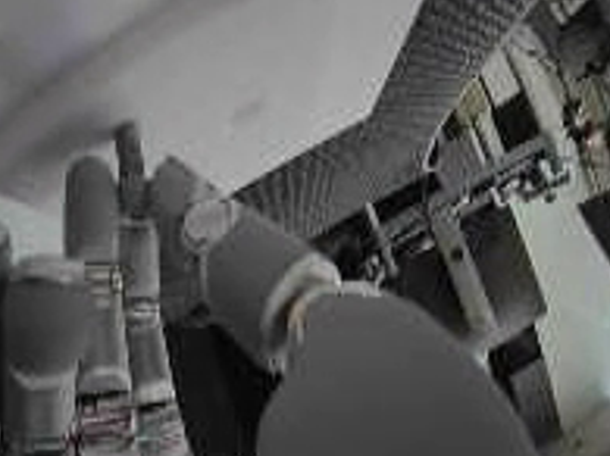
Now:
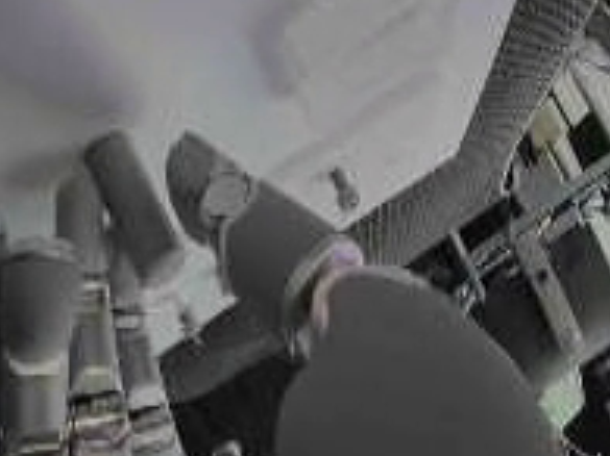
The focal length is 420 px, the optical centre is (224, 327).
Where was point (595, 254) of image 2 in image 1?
[513, 238]
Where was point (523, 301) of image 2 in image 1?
[436, 277]
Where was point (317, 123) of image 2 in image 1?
[58, 36]
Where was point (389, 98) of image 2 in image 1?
out of view
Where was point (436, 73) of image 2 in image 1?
out of view
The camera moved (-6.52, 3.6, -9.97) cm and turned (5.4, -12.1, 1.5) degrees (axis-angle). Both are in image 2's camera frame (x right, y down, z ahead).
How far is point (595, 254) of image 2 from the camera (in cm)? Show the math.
Match in image 1: (513, 238)
Lens distortion: too large to triangulate
Estimated depth ≈ 108.6 cm
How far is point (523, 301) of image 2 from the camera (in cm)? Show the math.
Match in image 1: (436, 277)
Lens distortion: too large to triangulate
Estimated depth ≈ 113.4 cm
